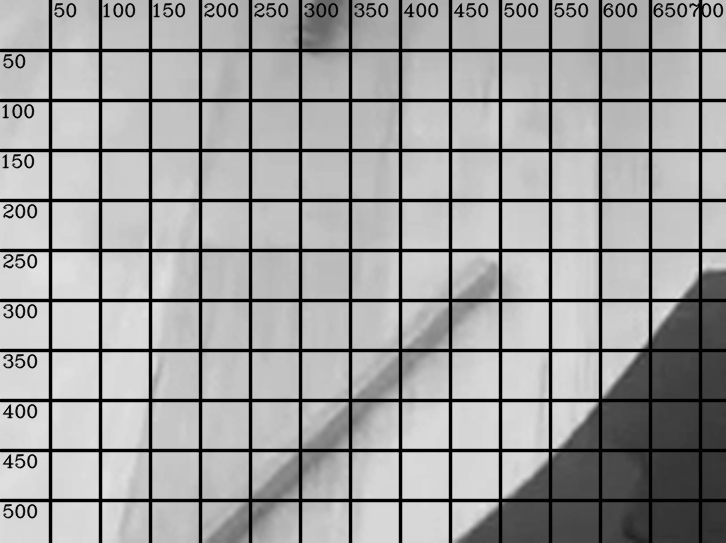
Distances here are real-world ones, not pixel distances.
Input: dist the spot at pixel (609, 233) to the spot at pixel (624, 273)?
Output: 0.4 inches
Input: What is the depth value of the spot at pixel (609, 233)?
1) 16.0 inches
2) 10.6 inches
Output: 2)
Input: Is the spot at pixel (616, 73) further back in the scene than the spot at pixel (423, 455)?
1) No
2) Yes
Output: 2)
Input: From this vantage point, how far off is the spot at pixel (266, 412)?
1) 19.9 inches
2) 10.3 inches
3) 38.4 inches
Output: 2)
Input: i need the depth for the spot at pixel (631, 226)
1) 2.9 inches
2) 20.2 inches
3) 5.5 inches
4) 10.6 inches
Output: 4)
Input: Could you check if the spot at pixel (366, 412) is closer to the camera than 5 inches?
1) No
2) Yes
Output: 1)
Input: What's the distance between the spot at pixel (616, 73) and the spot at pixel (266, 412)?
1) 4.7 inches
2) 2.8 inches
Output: 1)
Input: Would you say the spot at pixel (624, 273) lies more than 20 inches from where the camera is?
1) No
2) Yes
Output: 1)
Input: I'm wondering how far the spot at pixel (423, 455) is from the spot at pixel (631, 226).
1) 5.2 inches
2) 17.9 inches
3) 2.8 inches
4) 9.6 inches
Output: 3)
